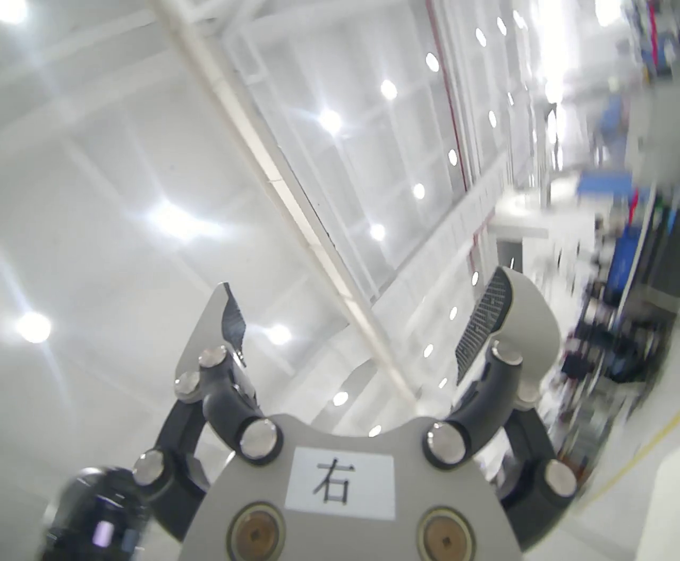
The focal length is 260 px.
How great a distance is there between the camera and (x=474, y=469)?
0.183ft

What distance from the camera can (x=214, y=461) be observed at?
3365 mm

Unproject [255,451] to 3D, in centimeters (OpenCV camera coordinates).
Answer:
(-2.0, 4.5, 5.7)

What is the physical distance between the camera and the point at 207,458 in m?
3.302

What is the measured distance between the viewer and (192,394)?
81mm

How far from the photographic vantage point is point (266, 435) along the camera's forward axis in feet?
0.196

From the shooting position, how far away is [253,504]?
5.0cm

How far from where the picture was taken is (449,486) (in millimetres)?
53

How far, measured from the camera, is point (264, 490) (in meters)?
0.053

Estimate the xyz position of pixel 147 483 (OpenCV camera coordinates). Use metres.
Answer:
(-0.050, 0.057, 0.059)

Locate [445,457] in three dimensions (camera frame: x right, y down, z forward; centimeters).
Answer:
(2.5, 4.5, 5.5)

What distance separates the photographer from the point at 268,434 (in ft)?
0.198
